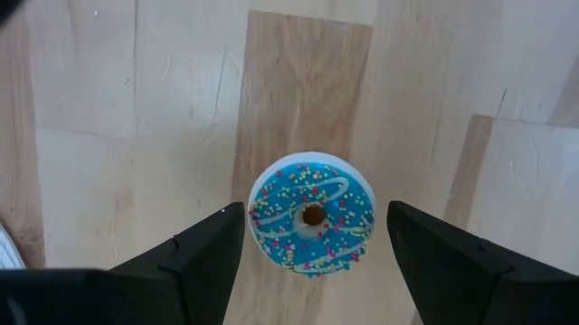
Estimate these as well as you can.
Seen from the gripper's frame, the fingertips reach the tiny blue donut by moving 0.3 centimeters to the left, 0.8 centimeters up and 0.3 centimeters back.
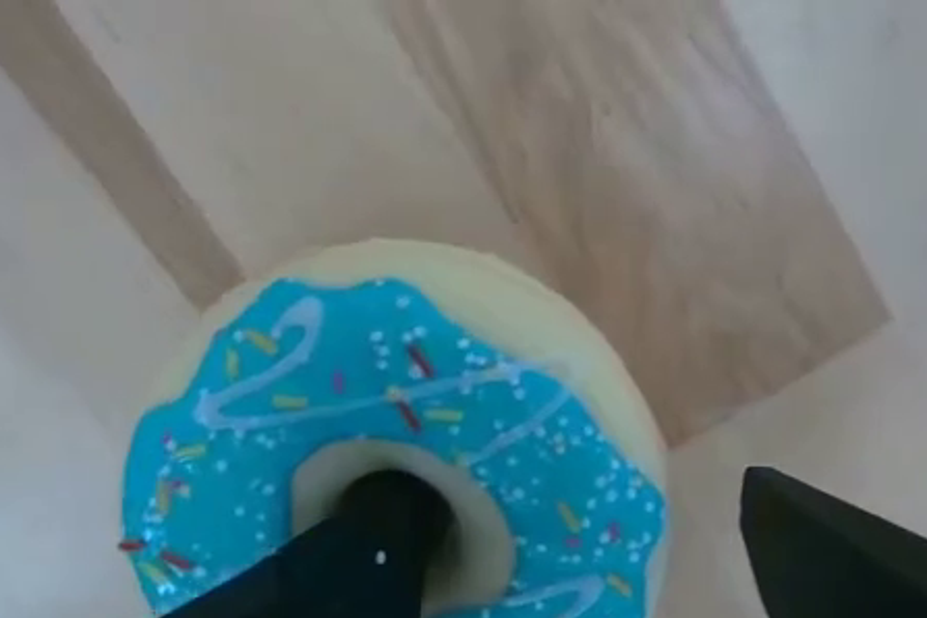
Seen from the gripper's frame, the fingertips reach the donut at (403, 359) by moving 2.6 centimeters to the left, 2.7 centimeters up and 1.4 centimeters back.
